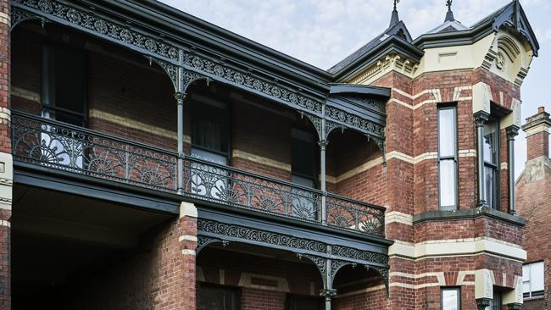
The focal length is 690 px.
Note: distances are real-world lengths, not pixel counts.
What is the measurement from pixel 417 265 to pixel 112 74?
7445 millimetres

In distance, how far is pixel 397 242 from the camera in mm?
14609

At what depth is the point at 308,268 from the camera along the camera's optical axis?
15523 mm

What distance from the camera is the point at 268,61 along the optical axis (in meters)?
13.4

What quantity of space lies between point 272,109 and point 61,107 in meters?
4.98

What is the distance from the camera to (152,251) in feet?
39.8

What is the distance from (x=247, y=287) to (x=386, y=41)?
6.04 m

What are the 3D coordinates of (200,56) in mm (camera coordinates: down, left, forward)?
(-1766, 1342, 12391)

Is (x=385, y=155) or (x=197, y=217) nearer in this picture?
(x=197, y=217)

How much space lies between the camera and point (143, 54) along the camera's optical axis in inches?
458

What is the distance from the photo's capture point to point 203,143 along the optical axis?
47.3ft

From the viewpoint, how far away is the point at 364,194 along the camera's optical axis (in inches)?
616

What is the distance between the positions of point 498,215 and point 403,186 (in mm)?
2062

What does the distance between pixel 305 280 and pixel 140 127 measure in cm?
509

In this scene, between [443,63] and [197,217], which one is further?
[443,63]

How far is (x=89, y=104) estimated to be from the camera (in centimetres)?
1270

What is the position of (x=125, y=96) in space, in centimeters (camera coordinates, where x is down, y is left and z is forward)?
(-111, 287, 1329)

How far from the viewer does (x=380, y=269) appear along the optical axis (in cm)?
1446

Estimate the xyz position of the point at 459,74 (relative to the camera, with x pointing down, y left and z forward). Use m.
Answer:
(-1.76, -4.04, 15.25)

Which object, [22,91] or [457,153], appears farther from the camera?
[457,153]

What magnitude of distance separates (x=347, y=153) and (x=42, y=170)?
324 inches
